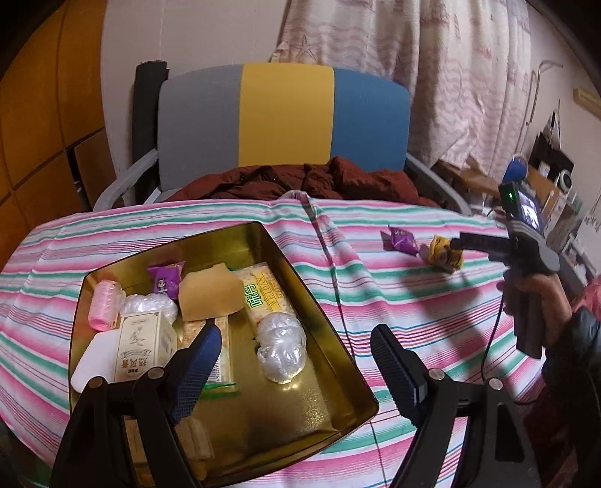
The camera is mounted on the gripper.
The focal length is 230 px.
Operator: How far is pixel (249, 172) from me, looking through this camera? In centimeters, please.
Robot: 63.3 centimeters from the camera.
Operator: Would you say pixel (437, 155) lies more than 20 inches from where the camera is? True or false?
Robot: true
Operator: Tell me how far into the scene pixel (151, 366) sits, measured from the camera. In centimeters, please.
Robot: It's about 15.5 centimeters away.
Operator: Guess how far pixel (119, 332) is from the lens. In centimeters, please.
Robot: The camera is 17.6 centimeters from pixel (119, 332).
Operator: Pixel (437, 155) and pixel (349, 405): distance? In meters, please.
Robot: I'd say 1.134 meters.
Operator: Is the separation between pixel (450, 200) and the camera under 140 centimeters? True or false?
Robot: true
